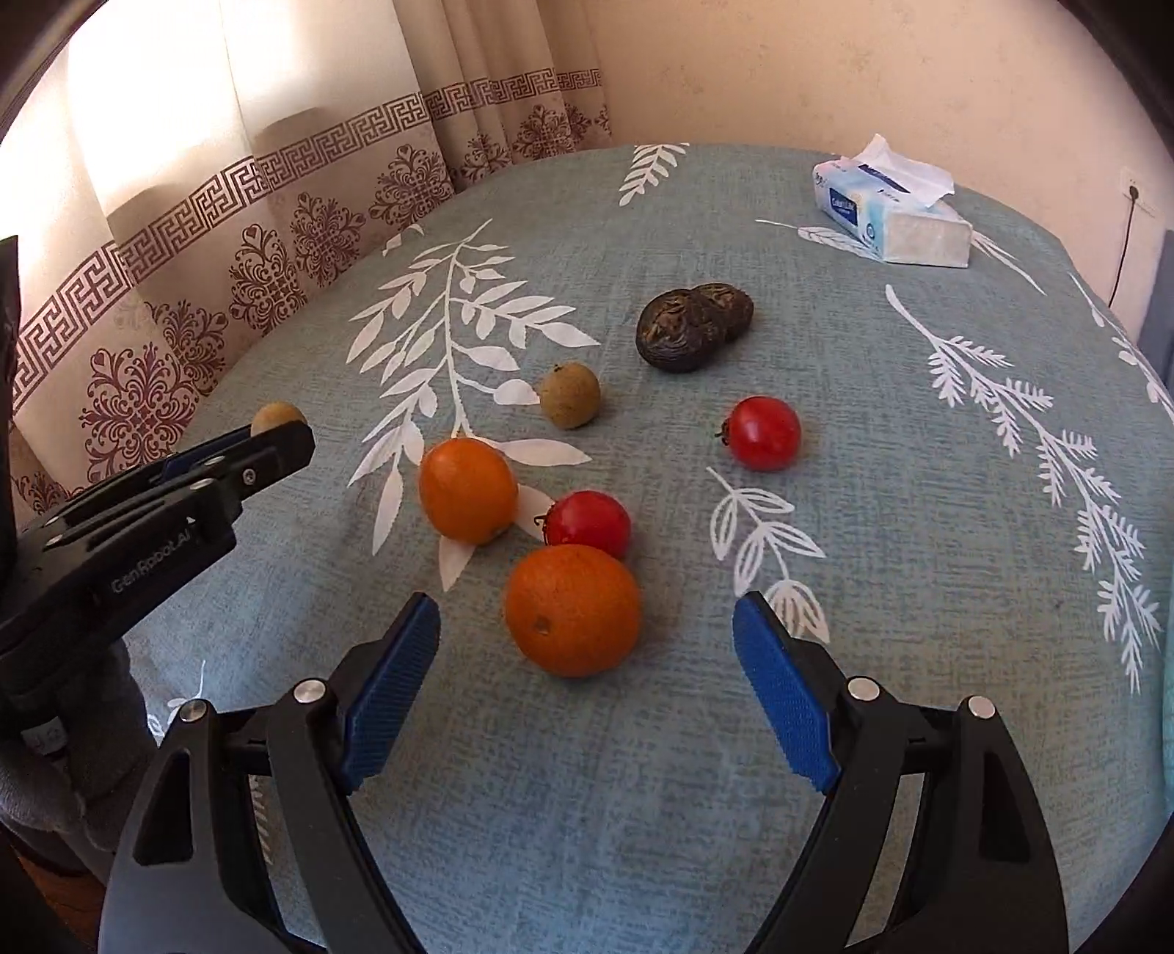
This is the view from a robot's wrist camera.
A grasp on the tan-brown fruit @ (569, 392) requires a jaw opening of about 1.0 inches.
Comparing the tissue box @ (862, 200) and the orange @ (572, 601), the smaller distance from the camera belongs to the orange.
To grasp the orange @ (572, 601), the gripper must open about 1.5 inches.
